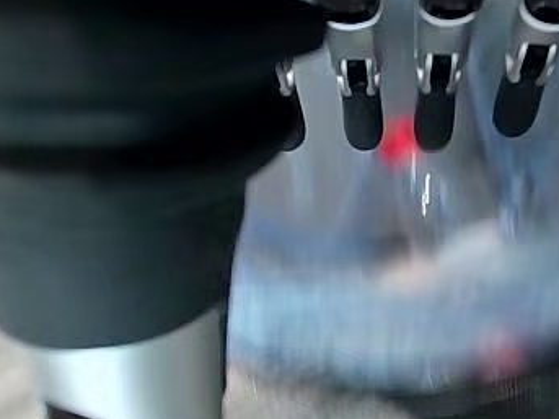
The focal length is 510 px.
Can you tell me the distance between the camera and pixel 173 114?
6.8 centimetres

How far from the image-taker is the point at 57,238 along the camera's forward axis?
0.076 metres

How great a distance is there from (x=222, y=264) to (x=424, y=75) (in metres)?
0.093

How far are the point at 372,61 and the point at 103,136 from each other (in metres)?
0.095

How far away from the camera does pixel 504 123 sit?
0.165 meters

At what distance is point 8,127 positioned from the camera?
0.218 ft

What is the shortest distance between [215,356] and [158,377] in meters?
0.013

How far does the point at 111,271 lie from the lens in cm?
8.1

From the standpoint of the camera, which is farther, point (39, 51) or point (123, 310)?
point (123, 310)

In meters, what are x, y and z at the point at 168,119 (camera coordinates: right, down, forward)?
(-0.014, -0.011, 0.069)

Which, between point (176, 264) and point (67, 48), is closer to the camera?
point (67, 48)

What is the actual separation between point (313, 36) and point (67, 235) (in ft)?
0.145

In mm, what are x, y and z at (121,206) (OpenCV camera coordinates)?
(-21, 0, 73)

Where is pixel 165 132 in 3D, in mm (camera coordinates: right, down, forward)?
(-14, -10, 69)

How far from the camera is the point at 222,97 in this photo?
71 millimetres

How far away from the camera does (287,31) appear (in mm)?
69

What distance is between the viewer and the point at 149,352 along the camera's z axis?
0.305 ft

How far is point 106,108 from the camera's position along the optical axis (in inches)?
2.53

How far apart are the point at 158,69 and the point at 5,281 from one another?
0.043m

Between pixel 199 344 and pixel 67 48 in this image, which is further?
pixel 199 344
